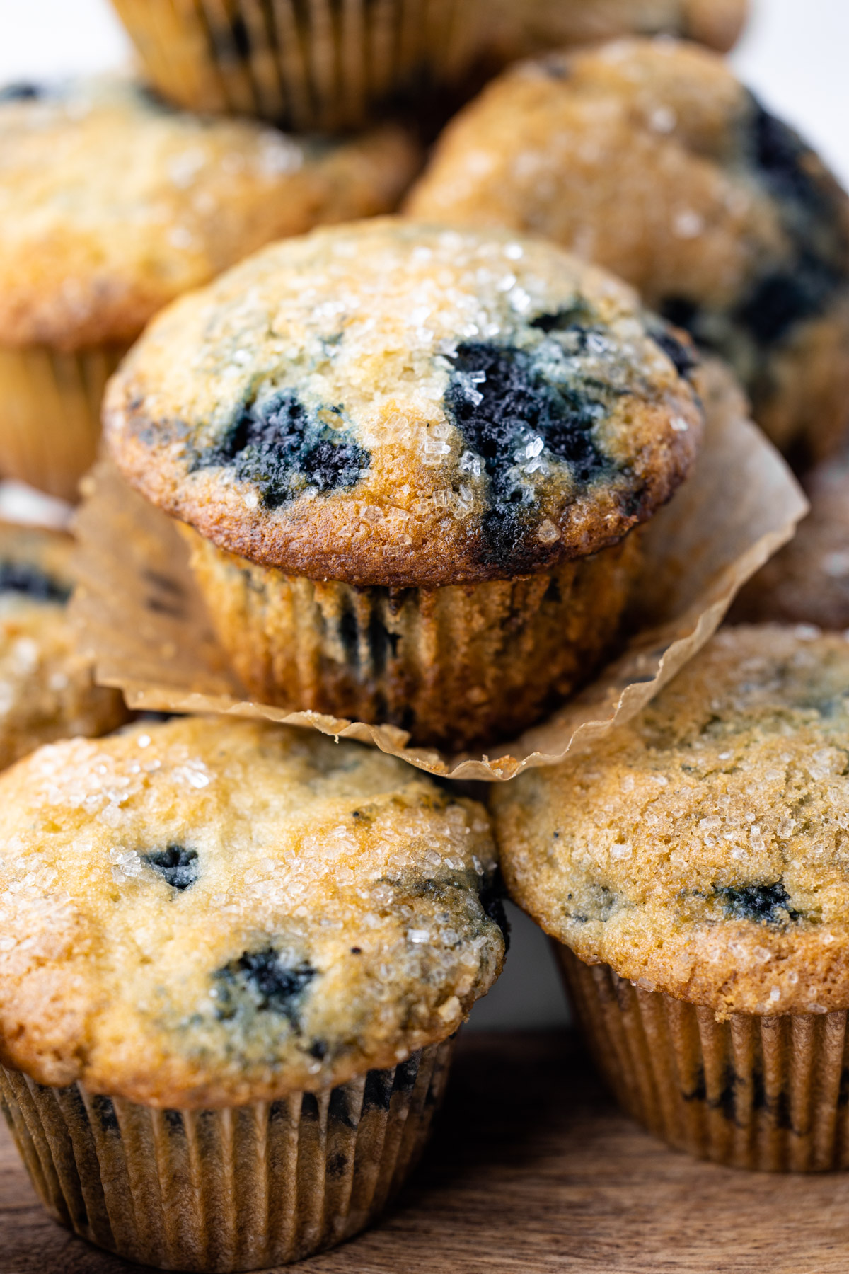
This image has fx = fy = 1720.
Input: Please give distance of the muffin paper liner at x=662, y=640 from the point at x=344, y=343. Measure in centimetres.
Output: About 5.8 cm.
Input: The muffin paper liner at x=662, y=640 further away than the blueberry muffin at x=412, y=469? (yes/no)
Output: Yes.
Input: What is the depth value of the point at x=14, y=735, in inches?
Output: About 9.0 in.
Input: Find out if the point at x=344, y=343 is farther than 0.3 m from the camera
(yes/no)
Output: No.
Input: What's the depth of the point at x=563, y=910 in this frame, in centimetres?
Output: About 19.7 cm.
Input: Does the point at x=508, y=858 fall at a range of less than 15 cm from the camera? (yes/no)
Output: No.
